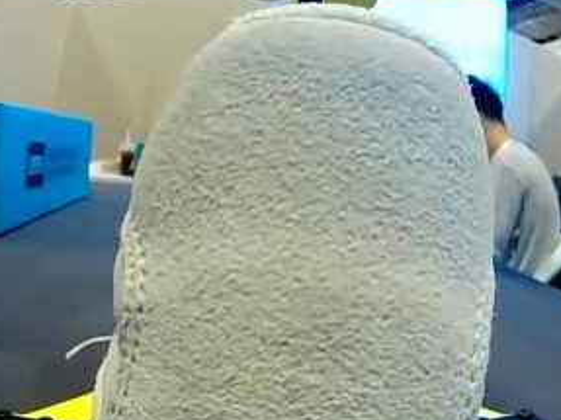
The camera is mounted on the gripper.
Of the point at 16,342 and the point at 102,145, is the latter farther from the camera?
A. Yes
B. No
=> A
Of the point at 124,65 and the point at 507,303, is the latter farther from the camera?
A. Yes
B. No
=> B
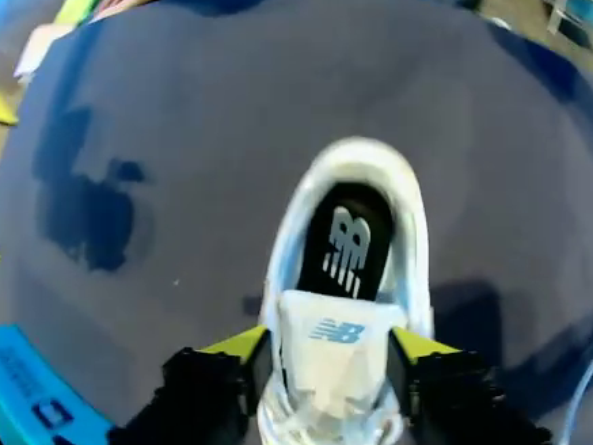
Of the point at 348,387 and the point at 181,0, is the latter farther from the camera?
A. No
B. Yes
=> B
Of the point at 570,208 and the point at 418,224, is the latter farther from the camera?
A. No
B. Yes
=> A
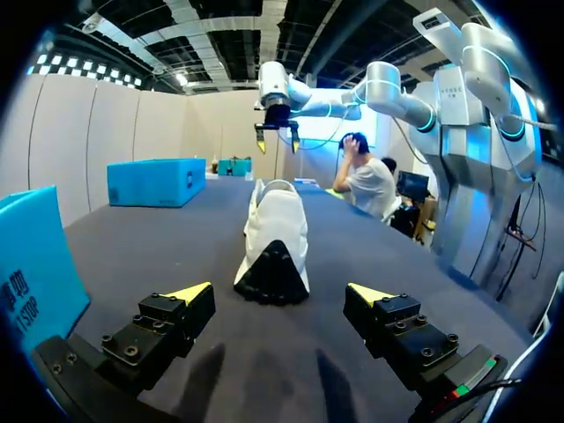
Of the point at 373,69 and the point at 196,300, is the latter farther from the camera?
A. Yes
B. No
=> B
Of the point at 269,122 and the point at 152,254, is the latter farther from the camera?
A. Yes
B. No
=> B
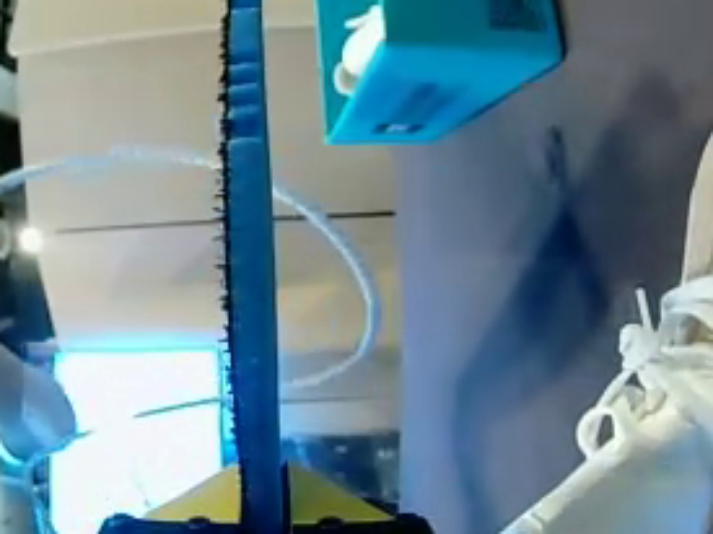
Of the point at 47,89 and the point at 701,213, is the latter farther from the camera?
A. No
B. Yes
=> A
